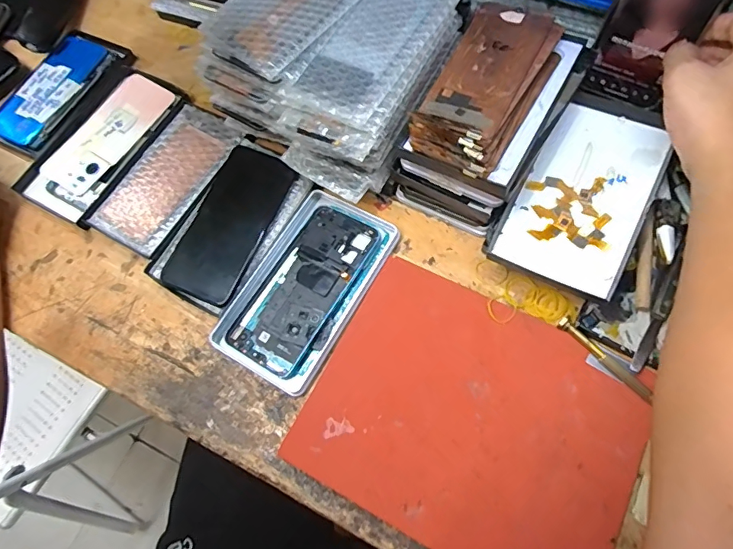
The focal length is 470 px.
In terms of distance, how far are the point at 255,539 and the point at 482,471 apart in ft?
0.943

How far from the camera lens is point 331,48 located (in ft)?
1.327

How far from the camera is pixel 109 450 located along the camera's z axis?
1.038 metres

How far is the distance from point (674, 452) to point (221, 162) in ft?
1.491

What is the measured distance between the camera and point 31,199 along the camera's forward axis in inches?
19.99

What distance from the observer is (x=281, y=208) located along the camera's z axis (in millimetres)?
469

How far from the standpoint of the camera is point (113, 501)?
100.4 cm

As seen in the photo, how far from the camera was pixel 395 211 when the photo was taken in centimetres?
47.4

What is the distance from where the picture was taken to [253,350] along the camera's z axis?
42.6 cm

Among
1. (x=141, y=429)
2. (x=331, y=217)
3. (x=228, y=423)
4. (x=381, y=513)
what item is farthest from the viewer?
(x=141, y=429)

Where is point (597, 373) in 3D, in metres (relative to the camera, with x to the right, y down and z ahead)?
(0.191, 0.081, 0.390)

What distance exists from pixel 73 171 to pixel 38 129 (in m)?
0.089

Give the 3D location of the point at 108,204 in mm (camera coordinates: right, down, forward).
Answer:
(-265, -71, 484)

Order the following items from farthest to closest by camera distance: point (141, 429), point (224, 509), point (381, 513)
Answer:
point (141, 429)
point (224, 509)
point (381, 513)

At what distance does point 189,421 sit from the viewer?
40.8 cm

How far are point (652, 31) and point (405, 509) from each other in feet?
1.445

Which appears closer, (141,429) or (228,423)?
(228,423)

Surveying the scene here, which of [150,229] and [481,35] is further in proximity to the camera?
[150,229]

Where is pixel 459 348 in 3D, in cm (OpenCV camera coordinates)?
(8.2, 6.5, 41.2)

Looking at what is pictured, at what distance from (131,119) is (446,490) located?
0.503 meters

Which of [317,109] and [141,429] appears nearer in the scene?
[317,109]

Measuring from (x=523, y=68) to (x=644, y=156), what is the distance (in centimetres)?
13.1

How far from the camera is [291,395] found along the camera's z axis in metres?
0.408
